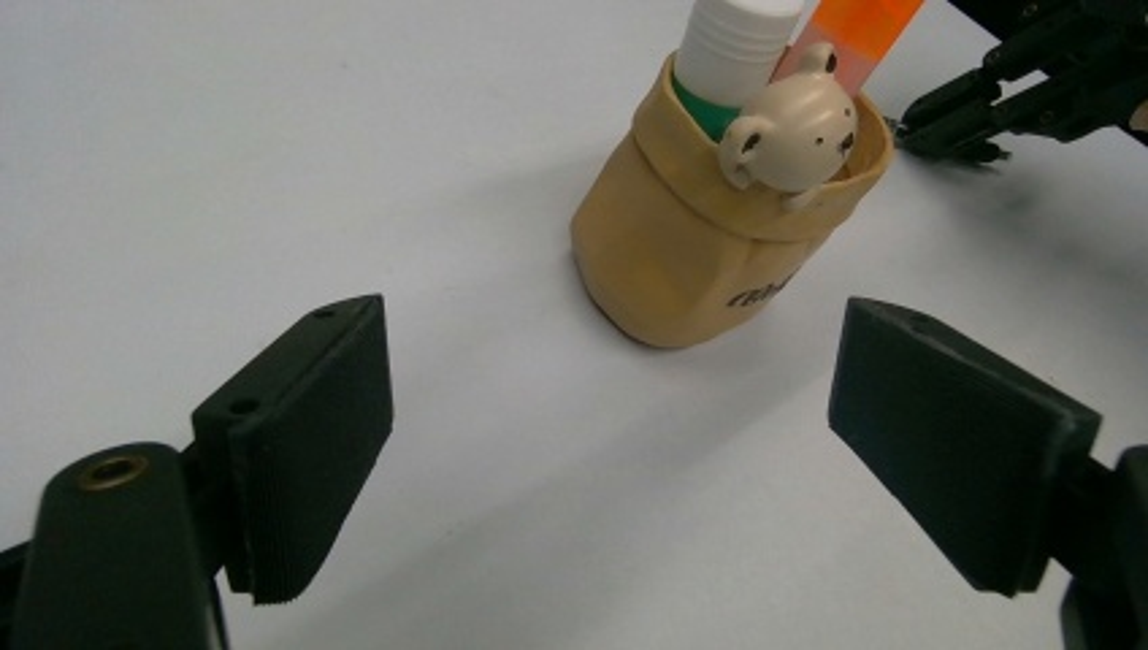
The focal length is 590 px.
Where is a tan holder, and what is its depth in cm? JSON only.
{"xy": [691, 247], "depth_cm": 17.0}
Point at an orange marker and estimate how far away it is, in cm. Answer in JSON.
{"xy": [859, 25], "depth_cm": 16.5}
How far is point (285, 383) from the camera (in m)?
0.072
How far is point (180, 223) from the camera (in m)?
0.190
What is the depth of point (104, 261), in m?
0.177
